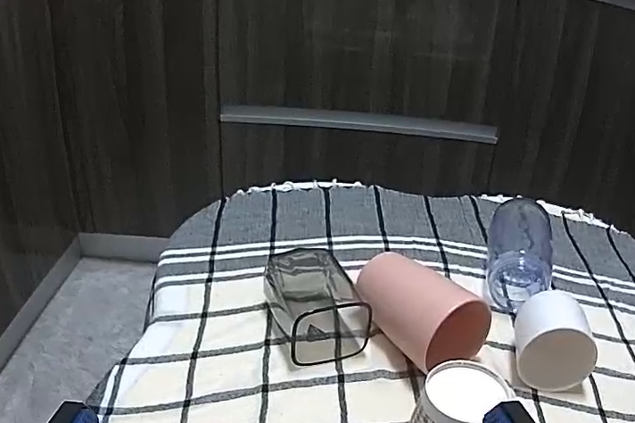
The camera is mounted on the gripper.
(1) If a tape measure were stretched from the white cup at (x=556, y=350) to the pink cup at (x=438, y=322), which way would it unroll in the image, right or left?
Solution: left
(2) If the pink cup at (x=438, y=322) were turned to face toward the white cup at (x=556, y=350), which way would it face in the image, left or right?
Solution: right
